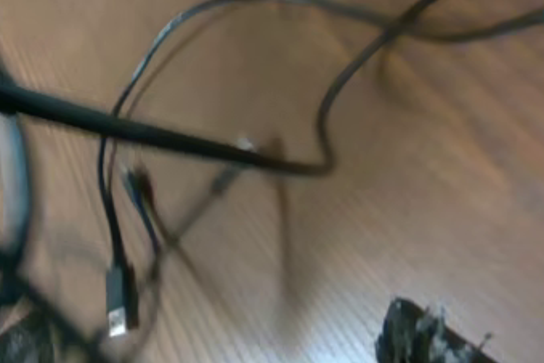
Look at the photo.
From the tips of the fingers, how far is it to the plug @ (121, 280)? A rough figure will do. Spell it out.
Answer:
two hundred thirty-four millimetres
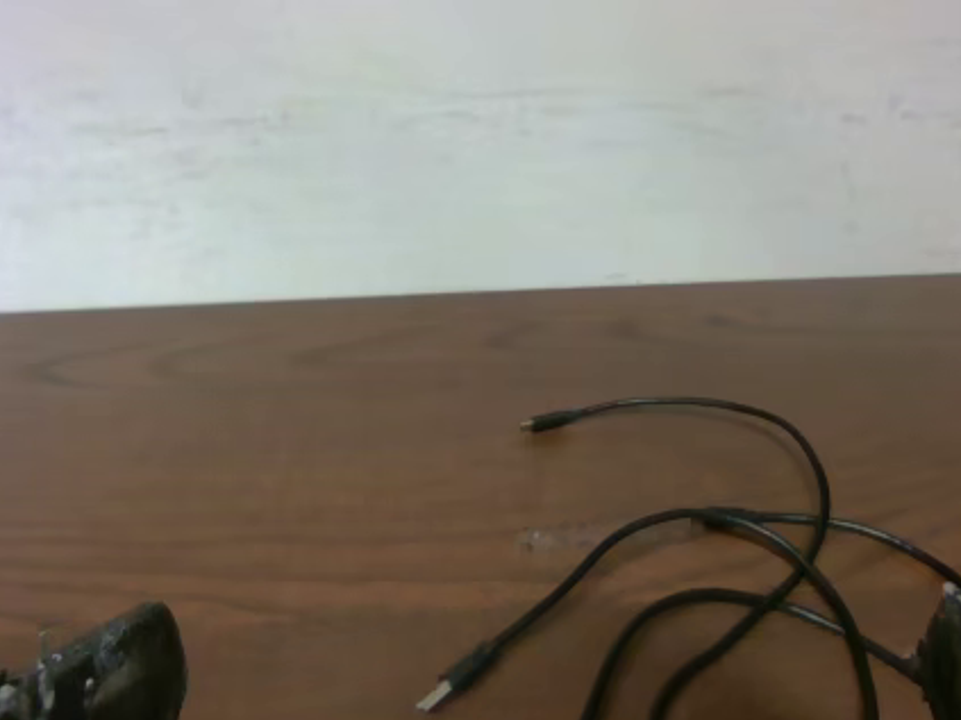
From the tips of the fingers, how far is it to the small plug @ (471, 666)? A rough figure will do. Spell it out.
Answer:
two hundred ten millimetres
